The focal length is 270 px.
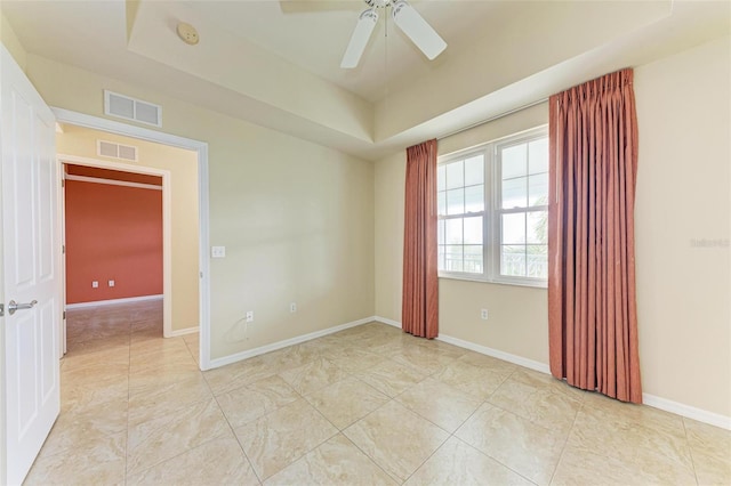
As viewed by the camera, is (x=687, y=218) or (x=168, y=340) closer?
(x=687, y=218)

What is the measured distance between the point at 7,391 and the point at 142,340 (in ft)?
8.49

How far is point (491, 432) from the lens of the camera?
174cm

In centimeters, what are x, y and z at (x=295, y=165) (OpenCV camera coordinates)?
(-89, -97, 337)

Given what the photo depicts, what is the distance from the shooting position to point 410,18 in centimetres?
165

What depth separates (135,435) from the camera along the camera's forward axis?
172cm

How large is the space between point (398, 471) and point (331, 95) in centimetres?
343

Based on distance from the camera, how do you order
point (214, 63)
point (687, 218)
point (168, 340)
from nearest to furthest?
1. point (687, 218)
2. point (214, 63)
3. point (168, 340)

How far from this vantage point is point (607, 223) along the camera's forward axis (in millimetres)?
2109

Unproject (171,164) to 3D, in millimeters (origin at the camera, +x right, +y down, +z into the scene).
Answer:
(-2629, -1062, 3625)

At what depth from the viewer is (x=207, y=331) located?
268 centimetres

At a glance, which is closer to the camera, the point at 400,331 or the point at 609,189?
the point at 609,189

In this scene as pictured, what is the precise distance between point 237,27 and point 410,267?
3.09m

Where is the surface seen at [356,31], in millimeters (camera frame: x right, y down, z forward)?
(-58, -1429, 1801)

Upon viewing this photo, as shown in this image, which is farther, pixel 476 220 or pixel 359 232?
pixel 359 232

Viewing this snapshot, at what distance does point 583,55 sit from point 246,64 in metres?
2.69

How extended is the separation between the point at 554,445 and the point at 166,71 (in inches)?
149

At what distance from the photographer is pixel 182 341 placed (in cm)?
344

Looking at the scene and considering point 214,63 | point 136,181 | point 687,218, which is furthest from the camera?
point 136,181

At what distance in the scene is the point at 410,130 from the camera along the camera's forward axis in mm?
3139

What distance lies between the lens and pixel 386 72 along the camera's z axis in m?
2.94

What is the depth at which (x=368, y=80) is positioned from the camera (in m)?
3.08

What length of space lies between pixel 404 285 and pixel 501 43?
2.78 meters
